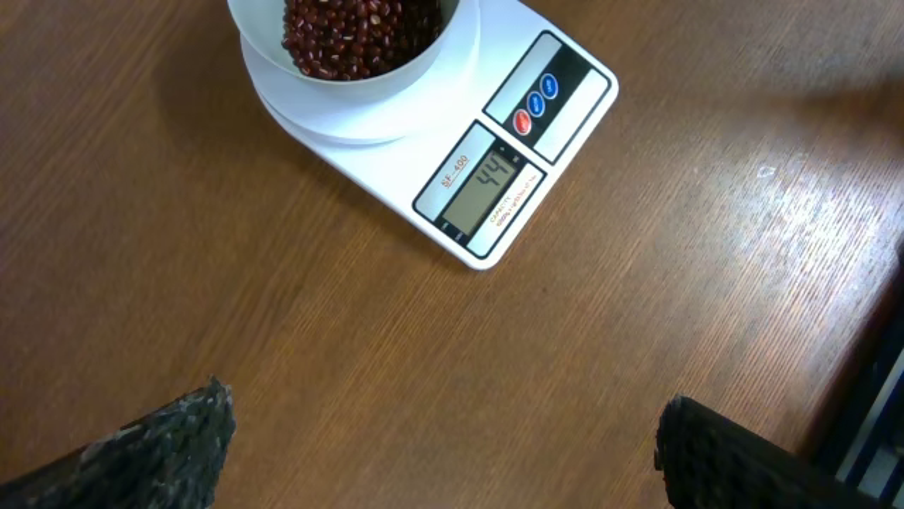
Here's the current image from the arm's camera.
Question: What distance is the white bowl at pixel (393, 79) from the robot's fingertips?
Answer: The white bowl at pixel (393, 79) is 7.4in away.

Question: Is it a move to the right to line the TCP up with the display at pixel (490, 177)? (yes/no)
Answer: Yes.

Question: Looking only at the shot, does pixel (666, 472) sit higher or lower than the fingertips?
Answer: Pixel (666, 472) is lower in the shot.

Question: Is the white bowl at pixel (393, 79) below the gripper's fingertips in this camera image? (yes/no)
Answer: No.

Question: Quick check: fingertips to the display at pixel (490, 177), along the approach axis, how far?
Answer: Close to 8.0in.

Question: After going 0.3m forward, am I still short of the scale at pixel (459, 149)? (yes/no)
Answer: No.

